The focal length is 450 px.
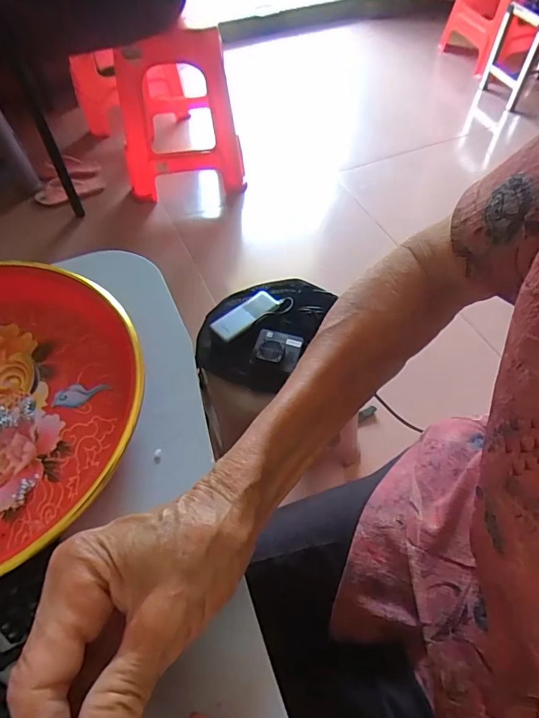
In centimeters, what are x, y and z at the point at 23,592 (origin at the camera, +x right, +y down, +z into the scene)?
(-12.7, 12.1, 23.4)

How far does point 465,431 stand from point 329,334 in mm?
229

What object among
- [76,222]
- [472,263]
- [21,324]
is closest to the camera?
[472,263]

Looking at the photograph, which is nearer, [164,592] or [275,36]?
[164,592]

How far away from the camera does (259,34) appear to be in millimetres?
2332

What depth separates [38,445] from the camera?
279 millimetres

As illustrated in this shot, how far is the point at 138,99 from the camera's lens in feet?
4.748

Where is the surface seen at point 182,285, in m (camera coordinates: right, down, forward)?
(-0.327, -0.276, 1.702)

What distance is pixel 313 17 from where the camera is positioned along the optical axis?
2338 millimetres

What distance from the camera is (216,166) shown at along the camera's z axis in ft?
5.138

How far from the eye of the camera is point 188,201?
5.463ft

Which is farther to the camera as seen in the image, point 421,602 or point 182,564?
point 421,602

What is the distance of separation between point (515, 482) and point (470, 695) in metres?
0.223

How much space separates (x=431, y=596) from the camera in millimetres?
345

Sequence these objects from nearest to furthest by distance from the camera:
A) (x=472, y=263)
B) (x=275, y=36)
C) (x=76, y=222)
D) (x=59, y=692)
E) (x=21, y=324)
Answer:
(x=59, y=692) < (x=472, y=263) < (x=21, y=324) < (x=76, y=222) < (x=275, y=36)

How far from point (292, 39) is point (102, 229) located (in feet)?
5.554

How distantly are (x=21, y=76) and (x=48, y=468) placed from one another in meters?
1.575

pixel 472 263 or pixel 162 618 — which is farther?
pixel 472 263

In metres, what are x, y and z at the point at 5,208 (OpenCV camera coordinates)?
(-0.941, -0.536, 1.610)

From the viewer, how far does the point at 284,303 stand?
835 millimetres

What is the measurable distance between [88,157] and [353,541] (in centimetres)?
203.7

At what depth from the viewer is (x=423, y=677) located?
1.142 ft

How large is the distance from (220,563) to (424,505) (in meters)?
0.252
